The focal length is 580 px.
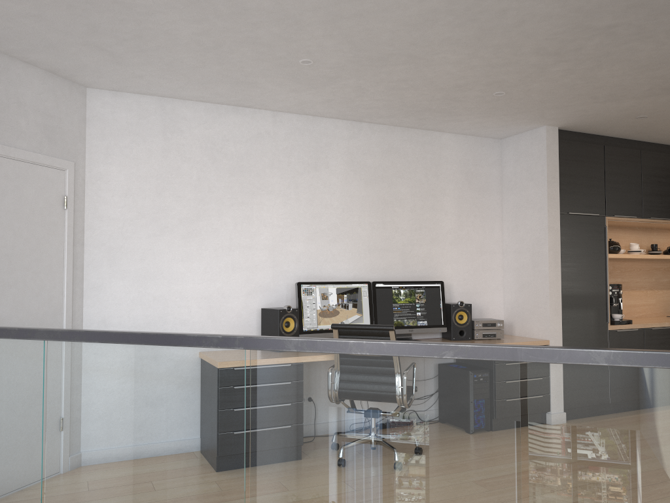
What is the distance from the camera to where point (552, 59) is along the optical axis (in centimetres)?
368

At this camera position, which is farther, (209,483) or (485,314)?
(485,314)

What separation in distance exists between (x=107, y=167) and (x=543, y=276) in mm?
3815

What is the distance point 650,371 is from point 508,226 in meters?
4.08

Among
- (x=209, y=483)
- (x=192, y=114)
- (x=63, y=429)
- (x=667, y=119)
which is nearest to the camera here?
(x=209, y=483)

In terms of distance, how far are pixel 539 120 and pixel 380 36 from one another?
237 cm

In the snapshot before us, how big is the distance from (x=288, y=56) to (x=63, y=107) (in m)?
1.64

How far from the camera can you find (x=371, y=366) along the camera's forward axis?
6.79ft

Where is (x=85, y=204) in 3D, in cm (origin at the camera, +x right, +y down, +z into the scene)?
(-180, -34, 418)

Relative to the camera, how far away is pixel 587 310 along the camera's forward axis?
5.44 meters

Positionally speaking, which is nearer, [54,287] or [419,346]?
[419,346]

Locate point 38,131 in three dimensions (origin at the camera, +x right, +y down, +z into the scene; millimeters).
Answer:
(-1940, -783, 3802)

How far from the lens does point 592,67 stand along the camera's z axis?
3823mm

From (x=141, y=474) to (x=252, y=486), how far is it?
51 centimetres

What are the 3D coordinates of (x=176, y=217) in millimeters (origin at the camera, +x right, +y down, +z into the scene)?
(-1211, -258, 4448)

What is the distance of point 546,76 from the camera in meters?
4.01

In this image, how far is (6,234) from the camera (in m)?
3.56

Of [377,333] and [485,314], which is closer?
[377,333]

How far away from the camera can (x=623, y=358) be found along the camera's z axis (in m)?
1.78

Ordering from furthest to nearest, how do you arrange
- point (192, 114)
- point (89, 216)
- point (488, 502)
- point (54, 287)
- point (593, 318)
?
point (593, 318) > point (192, 114) > point (89, 216) > point (54, 287) > point (488, 502)

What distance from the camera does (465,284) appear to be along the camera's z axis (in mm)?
5586

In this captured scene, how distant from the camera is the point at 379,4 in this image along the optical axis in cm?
293

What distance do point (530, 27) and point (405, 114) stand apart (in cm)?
178
